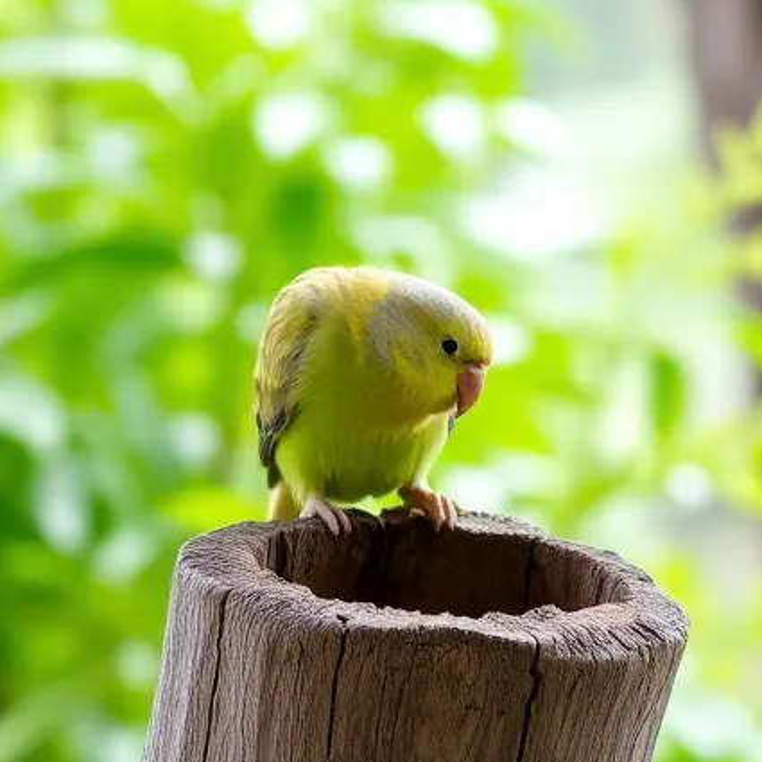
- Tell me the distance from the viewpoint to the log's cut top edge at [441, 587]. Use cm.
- Approx. 114.1 cm
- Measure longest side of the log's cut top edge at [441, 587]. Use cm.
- Approx. 16.3 cm
